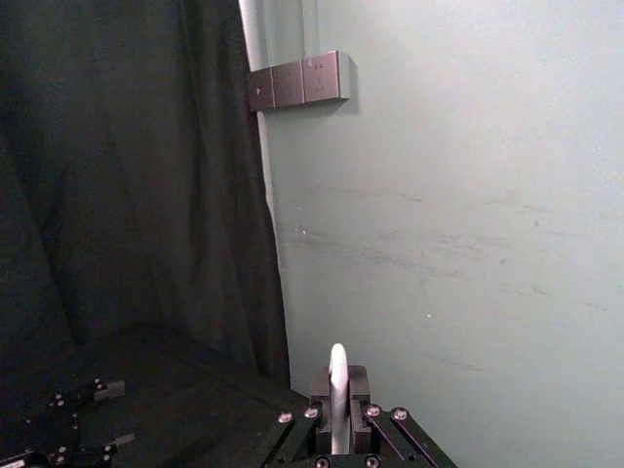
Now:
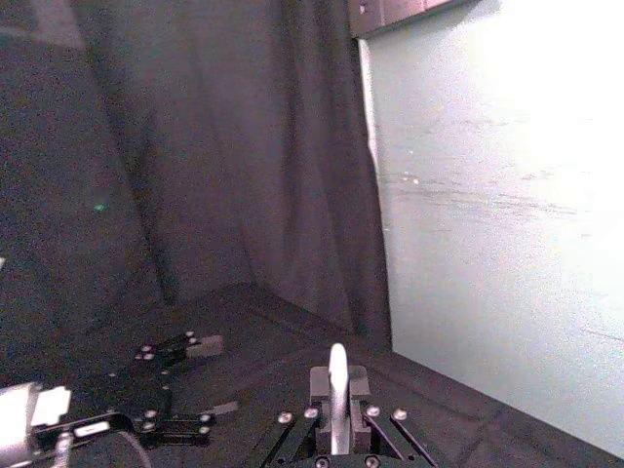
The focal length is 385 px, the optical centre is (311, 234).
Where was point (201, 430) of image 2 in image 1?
[104, 458]
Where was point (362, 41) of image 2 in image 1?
[260, 114]
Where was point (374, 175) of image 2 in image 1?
[271, 223]
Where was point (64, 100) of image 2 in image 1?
out of view
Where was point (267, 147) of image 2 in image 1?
[175, 199]
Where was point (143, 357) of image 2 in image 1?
[56, 403]
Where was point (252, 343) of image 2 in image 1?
[155, 380]
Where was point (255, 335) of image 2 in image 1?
[159, 372]
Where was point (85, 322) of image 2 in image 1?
out of view
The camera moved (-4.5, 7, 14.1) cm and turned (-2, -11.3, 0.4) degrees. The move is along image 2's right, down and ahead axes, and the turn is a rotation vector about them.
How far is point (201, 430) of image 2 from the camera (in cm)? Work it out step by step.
Match in image 1: (104, 458)
Lens distortion: small
Without the rotation = (104, 458) rotated by (2, 11.3, -0.4) degrees = (198, 425)
Shift in y = 425 − 430 = -5 px, too small to triangulate
Depth ≈ 30.2 cm
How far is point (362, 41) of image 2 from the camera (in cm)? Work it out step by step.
Match in image 1: (260, 114)
Lens distortion: small
Without the rotation = (260, 114) rotated by (2, 11.3, -0.4) degrees = (335, 100)
Shift in y = 100 − 41 = 59 px
Pixels from centre = 100 − 234 = -134 px
Depth = (focal length × move down − pixels from centre × move ahead) ÷ shift = (385 × 7 − (-134) × 14.1) ÷ 59 = (2695 − (-1889.4)) ÷ 59 = 4584.4 ÷ 59 = 77.7 cm
